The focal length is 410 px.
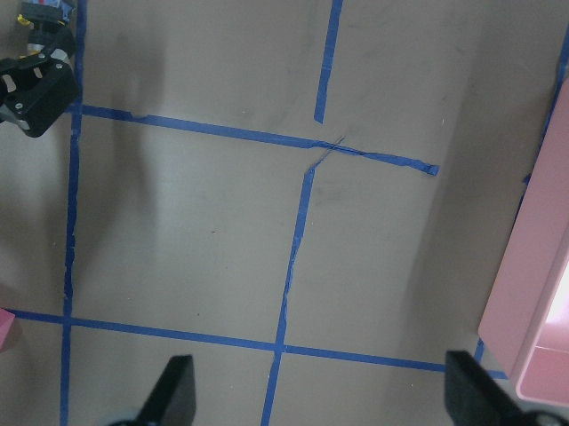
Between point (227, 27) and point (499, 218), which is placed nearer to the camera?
point (227, 27)

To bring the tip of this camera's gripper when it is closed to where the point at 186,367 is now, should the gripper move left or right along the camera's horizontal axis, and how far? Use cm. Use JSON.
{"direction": "left", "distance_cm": 4.5}

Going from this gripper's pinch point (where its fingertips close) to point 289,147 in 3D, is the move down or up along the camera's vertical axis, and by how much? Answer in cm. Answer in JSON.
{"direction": "up", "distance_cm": 12.7}

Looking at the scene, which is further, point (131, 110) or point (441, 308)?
point (441, 308)

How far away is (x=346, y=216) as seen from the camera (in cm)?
44.7

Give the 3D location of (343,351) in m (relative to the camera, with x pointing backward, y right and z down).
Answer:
(-0.485, 0.068, 0.162)

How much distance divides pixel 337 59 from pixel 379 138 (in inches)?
3.57

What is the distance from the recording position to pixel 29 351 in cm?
47.6

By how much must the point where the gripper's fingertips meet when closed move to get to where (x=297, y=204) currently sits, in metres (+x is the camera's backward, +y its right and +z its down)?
(-0.282, 0.001, -0.068)

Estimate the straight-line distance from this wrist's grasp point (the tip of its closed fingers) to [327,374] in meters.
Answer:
0.359

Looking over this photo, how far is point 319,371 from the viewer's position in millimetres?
490

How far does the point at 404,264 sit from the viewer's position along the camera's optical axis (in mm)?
461

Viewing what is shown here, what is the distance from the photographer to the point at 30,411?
1.624 feet

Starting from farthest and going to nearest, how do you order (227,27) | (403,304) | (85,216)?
(403,304) → (85,216) → (227,27)

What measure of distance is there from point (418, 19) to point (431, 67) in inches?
1.87

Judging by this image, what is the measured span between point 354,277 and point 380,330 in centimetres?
7.5

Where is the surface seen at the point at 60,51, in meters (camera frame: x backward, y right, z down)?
(-0.336, -0.184, -0.133)

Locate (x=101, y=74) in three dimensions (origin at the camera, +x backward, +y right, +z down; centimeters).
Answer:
(-40.7, -18.2, -13.8)

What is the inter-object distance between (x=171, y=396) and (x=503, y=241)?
1.435 ft

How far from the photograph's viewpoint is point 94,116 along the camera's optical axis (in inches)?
16.39

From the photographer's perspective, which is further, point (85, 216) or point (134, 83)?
point (85, 216)

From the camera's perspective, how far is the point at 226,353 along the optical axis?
0.482 m

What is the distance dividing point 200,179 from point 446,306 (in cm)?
31.2

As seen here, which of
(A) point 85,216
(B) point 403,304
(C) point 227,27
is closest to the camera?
(C) point 227,27

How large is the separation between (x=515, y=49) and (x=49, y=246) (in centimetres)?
52.7

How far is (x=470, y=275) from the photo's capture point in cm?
46.6

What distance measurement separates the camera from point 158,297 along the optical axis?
464mm
